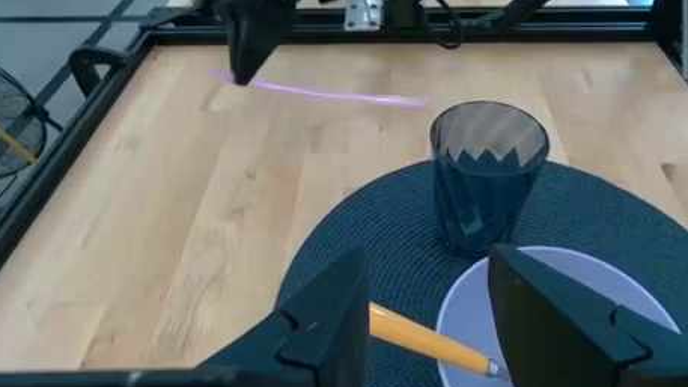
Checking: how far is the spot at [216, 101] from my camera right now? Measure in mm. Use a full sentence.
The spot at [216, 101] is at a depth of 609 mm.
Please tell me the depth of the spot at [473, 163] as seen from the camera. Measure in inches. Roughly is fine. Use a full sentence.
The camera is separated from the spot at [473, 163] by 17 in.
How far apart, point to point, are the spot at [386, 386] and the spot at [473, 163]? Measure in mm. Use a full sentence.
The actual distance between the spot at [386, 386] and the spot at [473, 163] is close to 197 mm.
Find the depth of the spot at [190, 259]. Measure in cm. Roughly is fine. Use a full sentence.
The spot at [190, 259] lies at roughly 45 cm from the camera.
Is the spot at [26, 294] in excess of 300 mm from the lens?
Yes
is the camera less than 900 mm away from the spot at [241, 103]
Yes
